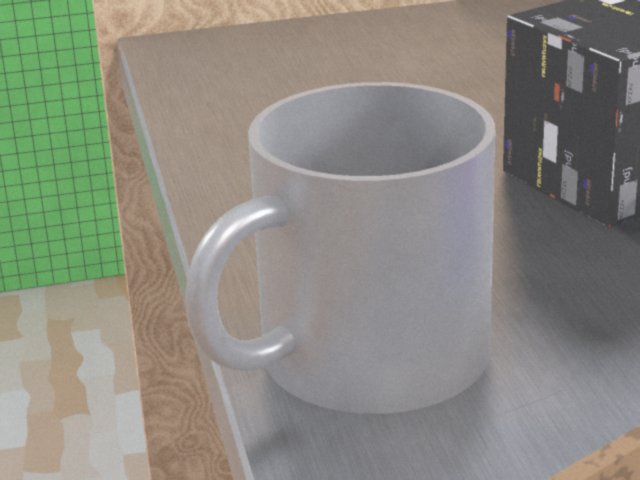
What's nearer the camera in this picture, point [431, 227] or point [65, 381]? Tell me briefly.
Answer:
That's point [431, 227].
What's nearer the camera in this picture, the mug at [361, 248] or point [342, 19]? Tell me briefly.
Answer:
That's the mug at [361, 248].
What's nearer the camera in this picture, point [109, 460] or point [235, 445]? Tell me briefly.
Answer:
That's point [235, 445].
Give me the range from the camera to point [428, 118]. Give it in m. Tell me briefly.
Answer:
That's 0.481 m.
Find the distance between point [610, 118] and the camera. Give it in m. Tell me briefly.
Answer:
I'd estimate 0.543 m.
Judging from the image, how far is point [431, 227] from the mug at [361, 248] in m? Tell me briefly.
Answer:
I get 0.023 m.
